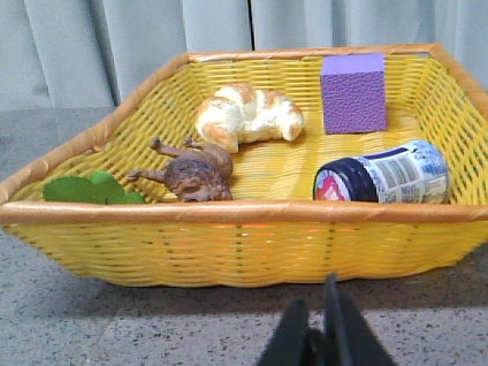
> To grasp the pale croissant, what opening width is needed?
I'd estimate 5.5cm.
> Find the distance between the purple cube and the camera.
Depth: 52.6cm.
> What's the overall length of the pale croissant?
About 9.5cm, I think.
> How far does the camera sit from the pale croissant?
It's about 51.9cm away.
